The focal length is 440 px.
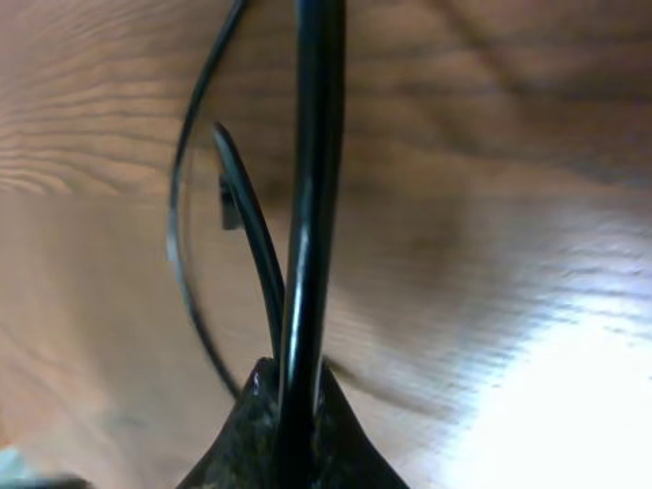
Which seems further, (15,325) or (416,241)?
(15,325)

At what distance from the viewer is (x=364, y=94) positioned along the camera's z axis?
15.5 centimetres

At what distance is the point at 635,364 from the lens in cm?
12.5

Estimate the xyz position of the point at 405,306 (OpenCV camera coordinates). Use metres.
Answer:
(0.028, 0.023, 0.164)

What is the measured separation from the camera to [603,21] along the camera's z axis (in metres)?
0.113

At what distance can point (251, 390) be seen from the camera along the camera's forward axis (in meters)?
0.076

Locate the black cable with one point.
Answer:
(313, 204)

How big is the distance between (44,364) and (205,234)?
393 millimetres

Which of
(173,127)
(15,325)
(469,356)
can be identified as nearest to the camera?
(469,356)

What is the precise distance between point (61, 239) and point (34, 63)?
0.145 metres

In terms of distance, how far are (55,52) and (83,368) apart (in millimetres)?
277

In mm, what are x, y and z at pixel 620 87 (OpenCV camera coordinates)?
(71, -38, 114)

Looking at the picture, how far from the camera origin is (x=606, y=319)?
127mm

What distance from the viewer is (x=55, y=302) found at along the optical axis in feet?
1.343

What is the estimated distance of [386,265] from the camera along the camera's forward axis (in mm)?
165

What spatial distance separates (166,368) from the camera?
0.948 ft

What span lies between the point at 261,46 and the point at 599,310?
151mm

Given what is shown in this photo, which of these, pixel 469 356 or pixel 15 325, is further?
pixel 15 325
